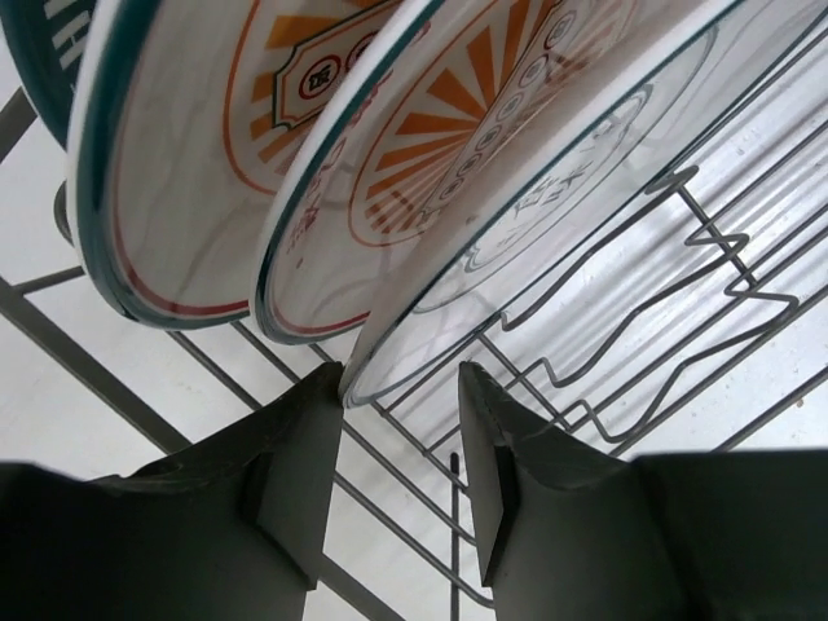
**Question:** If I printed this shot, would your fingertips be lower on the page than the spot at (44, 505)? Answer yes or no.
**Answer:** No

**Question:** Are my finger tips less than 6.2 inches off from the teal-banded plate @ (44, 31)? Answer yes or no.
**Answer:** Yes

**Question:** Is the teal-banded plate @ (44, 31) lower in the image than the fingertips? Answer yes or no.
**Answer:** No

